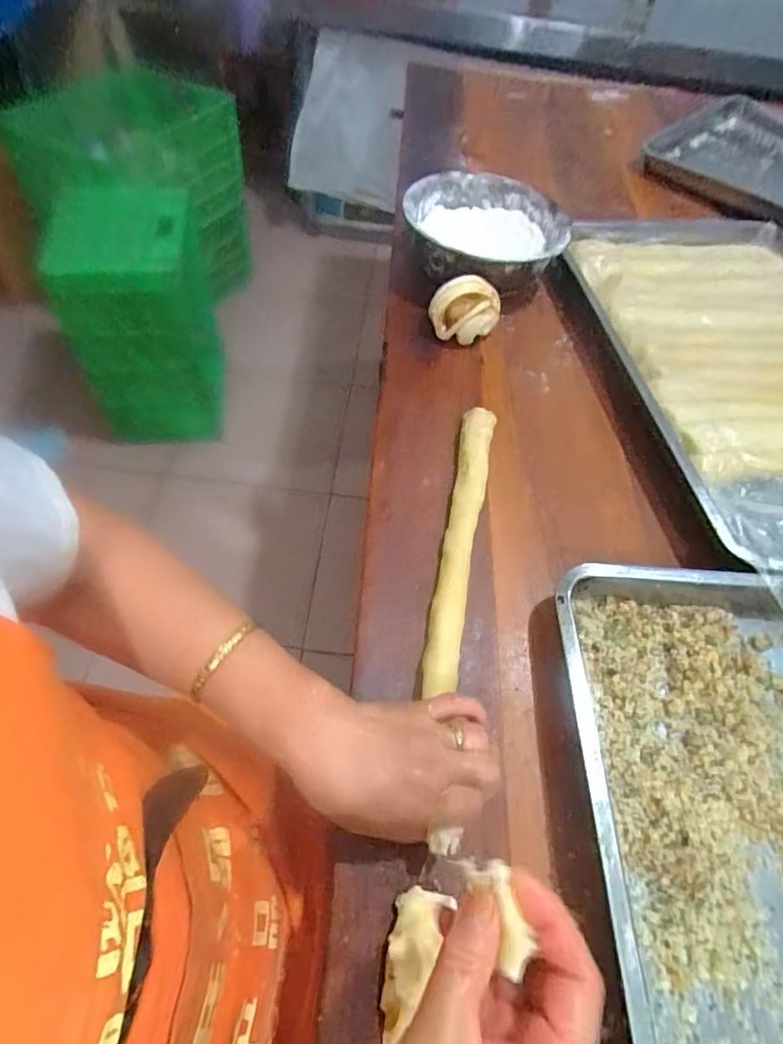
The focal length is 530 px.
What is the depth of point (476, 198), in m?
0.725
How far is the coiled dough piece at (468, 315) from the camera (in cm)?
68.4
